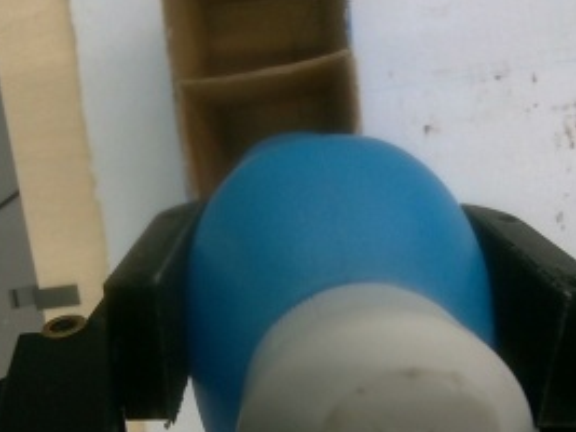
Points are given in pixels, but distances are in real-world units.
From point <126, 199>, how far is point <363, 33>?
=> 10.3 inches.
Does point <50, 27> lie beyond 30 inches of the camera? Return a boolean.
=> False
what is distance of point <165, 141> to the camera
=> 16.9 inches.
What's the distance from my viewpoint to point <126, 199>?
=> 17.2 inches.
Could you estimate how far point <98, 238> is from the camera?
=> 17.7 inches.
